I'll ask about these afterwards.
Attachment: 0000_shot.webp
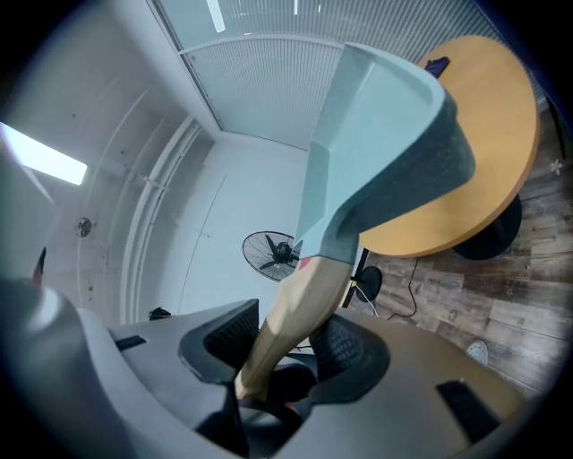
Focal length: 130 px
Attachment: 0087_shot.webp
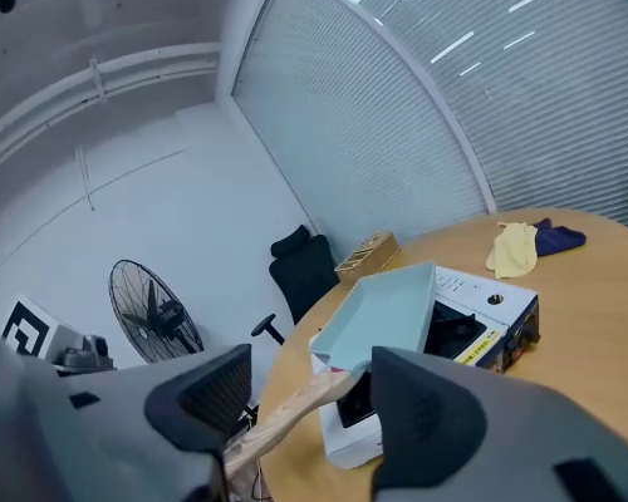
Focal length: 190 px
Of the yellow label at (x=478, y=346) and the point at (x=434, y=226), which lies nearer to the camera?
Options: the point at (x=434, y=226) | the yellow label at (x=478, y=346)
the yellow label at (x=478, y=346)
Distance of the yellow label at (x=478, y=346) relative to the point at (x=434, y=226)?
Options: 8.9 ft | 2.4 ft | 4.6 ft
2.4 ft
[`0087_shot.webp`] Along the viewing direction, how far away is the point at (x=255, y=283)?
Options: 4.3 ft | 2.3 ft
4.3 ft
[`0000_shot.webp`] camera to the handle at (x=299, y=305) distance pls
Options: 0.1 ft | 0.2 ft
0.2 ft
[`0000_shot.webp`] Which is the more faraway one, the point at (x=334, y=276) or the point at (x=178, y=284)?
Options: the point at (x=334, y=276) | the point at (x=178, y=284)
the point at (x=178, y=284)
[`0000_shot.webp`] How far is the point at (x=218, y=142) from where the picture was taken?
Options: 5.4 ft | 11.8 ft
5.4 ft
